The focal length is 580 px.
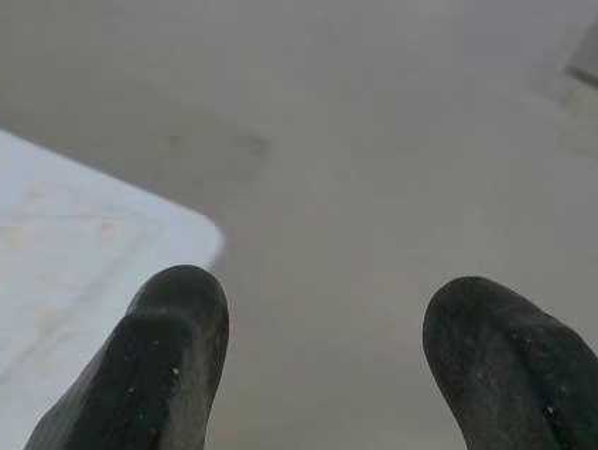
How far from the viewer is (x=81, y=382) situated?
66 mm

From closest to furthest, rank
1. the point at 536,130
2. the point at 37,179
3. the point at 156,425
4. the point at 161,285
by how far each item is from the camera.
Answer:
the point at 156,425
the point at 161,285
the point at 37,179
the point at 536,130

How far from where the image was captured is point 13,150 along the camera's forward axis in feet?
0.994

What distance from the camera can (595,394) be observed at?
65 mm

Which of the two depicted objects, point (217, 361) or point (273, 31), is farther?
point (273, 31)

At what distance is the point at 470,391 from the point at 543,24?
0.395 meters

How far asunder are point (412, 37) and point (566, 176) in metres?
0.163

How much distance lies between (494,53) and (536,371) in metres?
0.405

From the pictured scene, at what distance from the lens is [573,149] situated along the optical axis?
1.470ft

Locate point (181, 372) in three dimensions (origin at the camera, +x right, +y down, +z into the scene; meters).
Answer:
(-0.014, 0.017, 0.067)

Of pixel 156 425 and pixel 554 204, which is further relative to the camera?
pixel 554 204

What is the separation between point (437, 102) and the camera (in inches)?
17.91

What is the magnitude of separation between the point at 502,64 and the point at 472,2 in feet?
0.164

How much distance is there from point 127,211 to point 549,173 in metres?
0.333

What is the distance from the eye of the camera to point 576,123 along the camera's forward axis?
439 mm

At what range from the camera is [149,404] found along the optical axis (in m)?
0.061

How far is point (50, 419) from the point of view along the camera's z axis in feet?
0.211

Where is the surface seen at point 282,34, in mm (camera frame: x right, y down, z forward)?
(-13, -148, 457)

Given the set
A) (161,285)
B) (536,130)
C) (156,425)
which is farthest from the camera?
(536,130)

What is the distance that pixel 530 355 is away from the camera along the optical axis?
7.2 centimetres

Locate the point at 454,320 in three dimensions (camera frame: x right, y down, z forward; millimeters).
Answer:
(25, 16, 94)
